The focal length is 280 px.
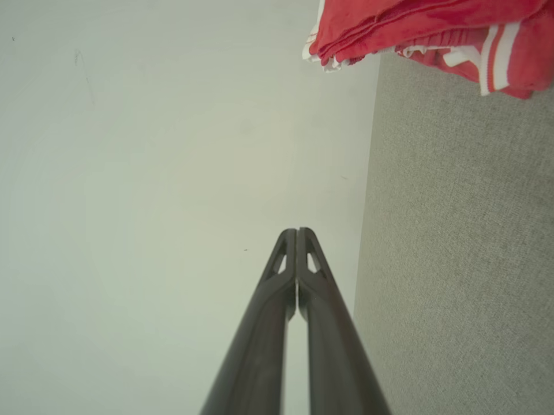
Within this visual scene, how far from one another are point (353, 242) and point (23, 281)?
0.787 metres

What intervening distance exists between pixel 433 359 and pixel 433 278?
74mm

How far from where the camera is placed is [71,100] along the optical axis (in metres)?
0.564

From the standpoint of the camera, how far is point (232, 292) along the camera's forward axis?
2.424ft

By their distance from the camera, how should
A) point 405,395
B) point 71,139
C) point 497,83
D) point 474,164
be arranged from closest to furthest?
point 497,83 < point 474,164 < point 405,395 < point 71,139

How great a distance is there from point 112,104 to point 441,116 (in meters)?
0.592

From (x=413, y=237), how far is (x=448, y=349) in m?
0.109

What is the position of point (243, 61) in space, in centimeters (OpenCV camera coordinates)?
(-6.4, -27.9, 56.8)

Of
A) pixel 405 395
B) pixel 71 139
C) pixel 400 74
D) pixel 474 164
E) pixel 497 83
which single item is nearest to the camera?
pixel 497 83

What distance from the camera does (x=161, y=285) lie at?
72.4cm

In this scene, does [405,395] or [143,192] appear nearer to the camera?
[405,395]

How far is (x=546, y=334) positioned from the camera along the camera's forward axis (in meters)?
0.127

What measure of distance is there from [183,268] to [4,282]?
15.83 inches

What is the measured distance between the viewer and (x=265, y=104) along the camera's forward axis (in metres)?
0.589

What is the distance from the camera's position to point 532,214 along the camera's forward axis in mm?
140

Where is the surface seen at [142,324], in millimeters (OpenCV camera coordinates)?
(-340, 297, 722)

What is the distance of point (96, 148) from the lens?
2.006ft

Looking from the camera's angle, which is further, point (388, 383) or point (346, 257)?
point (346, 257)

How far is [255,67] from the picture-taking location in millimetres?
568

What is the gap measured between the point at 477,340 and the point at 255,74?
22.11 inches

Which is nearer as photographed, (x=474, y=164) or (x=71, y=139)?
(x=474, y=164)

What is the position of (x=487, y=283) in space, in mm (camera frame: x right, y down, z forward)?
(141, 51, 170)

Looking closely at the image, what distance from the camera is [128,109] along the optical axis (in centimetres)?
59.7
